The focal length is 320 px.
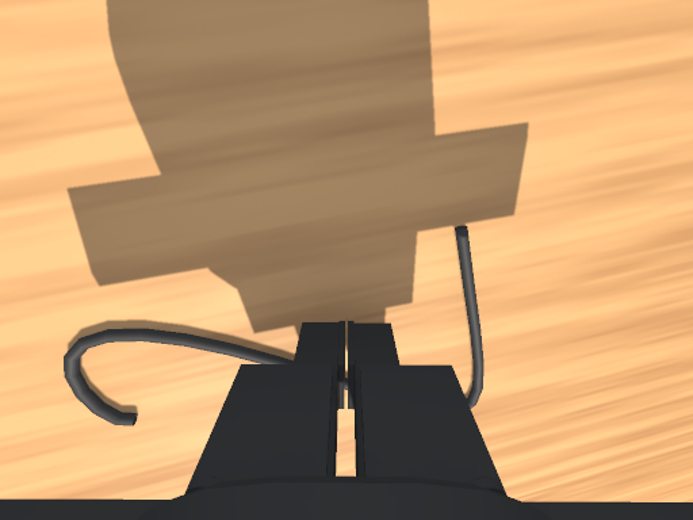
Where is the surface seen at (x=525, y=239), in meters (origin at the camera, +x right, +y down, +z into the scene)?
(0.055, -0.006, 0.100)

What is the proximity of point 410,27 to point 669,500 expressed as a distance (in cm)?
24.5

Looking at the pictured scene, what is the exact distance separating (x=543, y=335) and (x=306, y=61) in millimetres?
113

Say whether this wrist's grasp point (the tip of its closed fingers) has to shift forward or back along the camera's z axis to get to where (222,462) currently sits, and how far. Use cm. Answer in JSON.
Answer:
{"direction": "back", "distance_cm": 4.6}

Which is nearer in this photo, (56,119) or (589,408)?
(56,119)

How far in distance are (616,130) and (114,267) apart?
14.2 cm

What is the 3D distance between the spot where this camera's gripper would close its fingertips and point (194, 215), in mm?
55

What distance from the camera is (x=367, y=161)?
85 mm

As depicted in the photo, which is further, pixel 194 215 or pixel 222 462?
pixel 194 215

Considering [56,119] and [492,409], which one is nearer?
[56,119]

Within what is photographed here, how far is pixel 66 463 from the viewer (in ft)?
0.328

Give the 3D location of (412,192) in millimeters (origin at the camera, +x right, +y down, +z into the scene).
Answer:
(18, -18, 89)

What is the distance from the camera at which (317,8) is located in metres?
0.072

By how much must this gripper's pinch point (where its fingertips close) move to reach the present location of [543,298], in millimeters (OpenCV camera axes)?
(66, -12, 10)

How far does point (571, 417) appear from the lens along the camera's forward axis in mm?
131

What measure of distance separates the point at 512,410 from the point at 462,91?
0.114 m

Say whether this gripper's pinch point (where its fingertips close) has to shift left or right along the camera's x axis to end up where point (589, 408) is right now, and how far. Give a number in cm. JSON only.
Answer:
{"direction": "right", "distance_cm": 9.8}

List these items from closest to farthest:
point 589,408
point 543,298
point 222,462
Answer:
point 222,462
point 543,298
point 589,408

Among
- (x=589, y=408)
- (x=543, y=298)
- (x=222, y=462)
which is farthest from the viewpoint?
(x=589, y=408)

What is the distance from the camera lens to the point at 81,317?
0.086m

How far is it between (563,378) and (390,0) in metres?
0.135

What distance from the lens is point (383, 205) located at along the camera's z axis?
0.089m

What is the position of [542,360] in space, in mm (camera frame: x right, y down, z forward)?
(71, 37, 118)

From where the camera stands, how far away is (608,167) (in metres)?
0.096

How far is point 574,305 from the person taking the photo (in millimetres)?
112

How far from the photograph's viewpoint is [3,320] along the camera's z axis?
0.083m

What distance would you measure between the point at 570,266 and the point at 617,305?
28mm
